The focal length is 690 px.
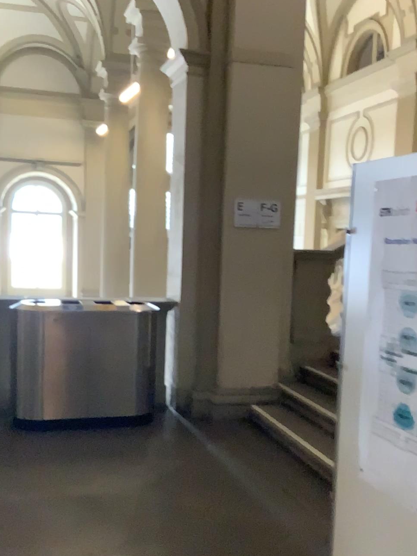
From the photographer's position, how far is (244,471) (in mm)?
4656

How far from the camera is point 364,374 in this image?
2.92 meters

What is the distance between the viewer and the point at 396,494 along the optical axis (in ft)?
8.61

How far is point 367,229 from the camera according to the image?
2.84 meters

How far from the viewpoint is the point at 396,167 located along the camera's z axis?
2677mm

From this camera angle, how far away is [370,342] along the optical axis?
287 centimetres

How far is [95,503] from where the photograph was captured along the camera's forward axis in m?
4.03

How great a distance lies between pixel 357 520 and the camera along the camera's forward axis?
9.64 ft
